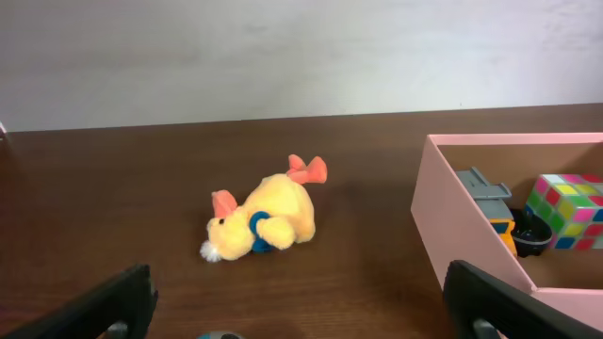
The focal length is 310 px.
**Measured only along the gripper's pointing direction, how far away from the fingertips is the yellow plush duck (cm)? Number only.**
17.1

**How far is it from the fingertips to the colour cube @ (566, 196) (cm)? Number only.**
32.5

**Left or right: which way must the jaws travel to line up with the yellow plush duck?**
left

